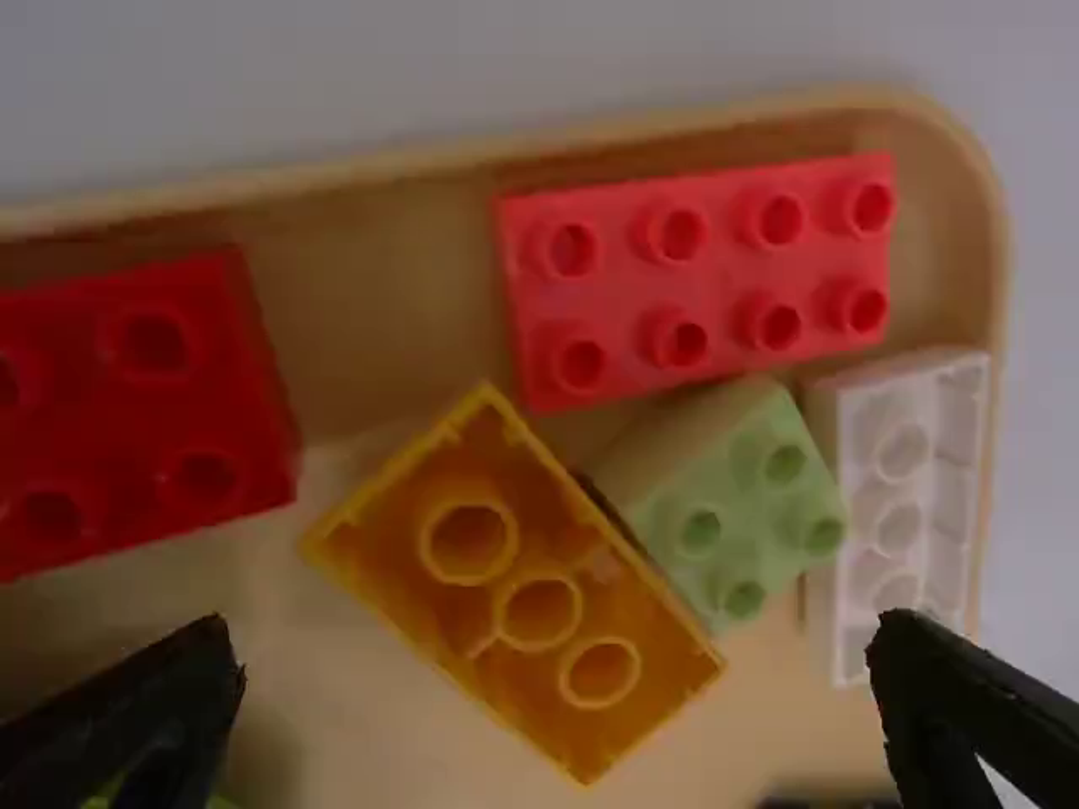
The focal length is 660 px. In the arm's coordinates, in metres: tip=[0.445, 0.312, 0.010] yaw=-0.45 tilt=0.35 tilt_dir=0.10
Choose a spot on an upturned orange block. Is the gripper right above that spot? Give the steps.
Upturned orange block: pixel (525, 582)
Where the gripper would land: (553, 641)
Gap right in the picture ≈ -0.003 m
Gap up in the picture ≈ 0.009 m
Picture right, in the arm's axes = (cos(yaw), sin(yaw)) = (cos(-0.45), sin(-0.45)) = (0.900, -0.435)
Picture up, in the arm's axes = (-sin(yaw), cos(yaw)) = (0.435, 0.900)
Move = gap right × picture right + gap up × picture up = -0.003 × (0.900, -0.435) + 0.009 × (0.435, 0.900) = (0.001, 0.009) m
Target = tip + move = (0.445, 0.312) + (0.001, 0.009) = (0.446, 0.321) m
Distance to move = √(0.001² + 0.009²) = 0.009 m
Lined up (within 0.02 m)? 0.009 < 0.02, so yes
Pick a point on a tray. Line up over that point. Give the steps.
Tray: pixel (390, 253)
Where the gripper would land: (553, 641)
Gap right in the picture ≈ -0.018 m
Gap up in the picture ≈ 0.055 m
Picture right, in the arm's axes = (cos(yaw), sin(yaw)) = (cos(-0.45), sin(-0.45)) = (0.900, -0.435)
Picture up, in the arm's axes = (-sin(yaw), cos(yaw)) = (0.435, 0.900)
Move = gap right × picture right + gap up × picture up = -0.018 × (0.900, -0.435) + 0.055 × (0.435, 0.900) = (0.008, 0.057) m
Target = tip + move = (0.445, 0.312) + (0.008, 0.057) = (0.453, 0.369) m
Distance to move = √(0.008² + 0.057²) = 0.058 m
Lined up before the move (within 0.02 m)? 0.058 ≥ 0.02, so no
